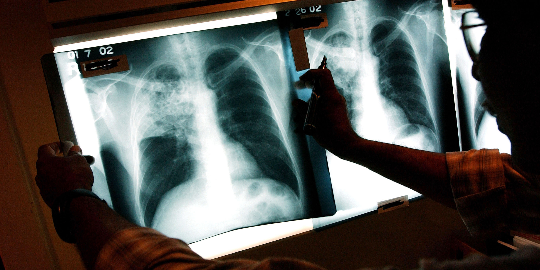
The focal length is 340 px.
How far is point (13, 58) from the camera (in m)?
0.534
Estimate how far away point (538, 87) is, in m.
0.383
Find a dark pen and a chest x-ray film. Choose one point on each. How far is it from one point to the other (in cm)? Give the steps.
Dark pen: pixel (313, 105), depth ≈ 57.5 cm
Chest x-ray film: pixel (194, 131), depth ≈ 58.6 cm
Gap across the image ≈ 20.8 cm
Depth gap = 58.6 - 57.5 = 1.1 cm
Total distance = sqrt(gap across the image^2 + depth gap^2) = sqrt(20.8^2 + 1.1^2) = 20.8 cm
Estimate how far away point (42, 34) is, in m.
0.543
